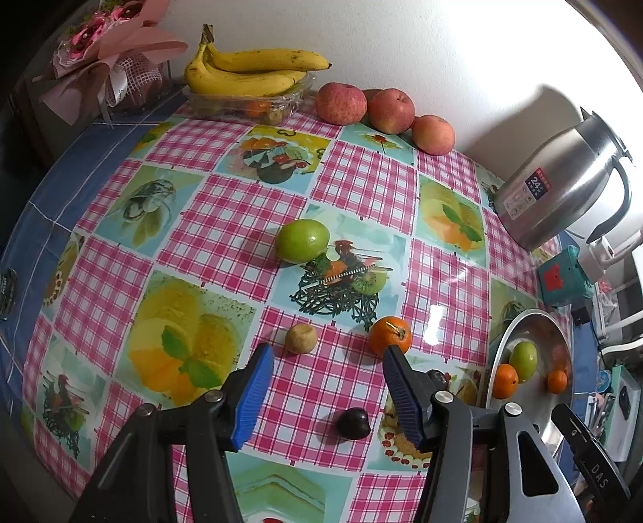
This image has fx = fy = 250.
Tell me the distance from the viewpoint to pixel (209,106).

26.8 centimeters

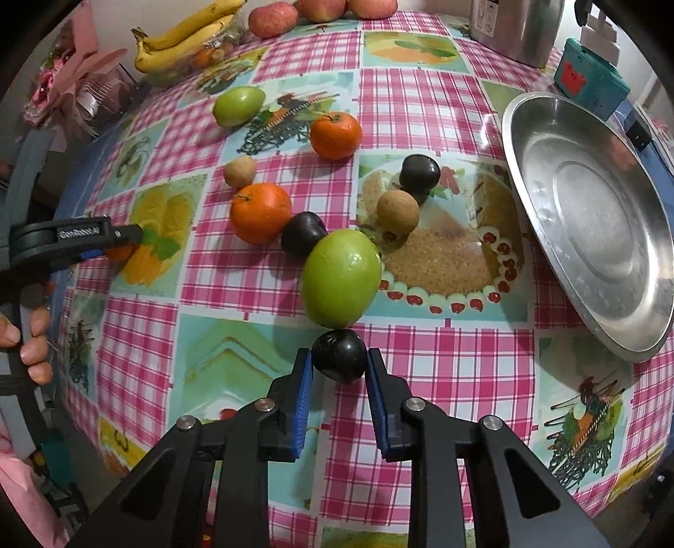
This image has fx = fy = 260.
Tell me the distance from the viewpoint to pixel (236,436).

6.1 centimeters

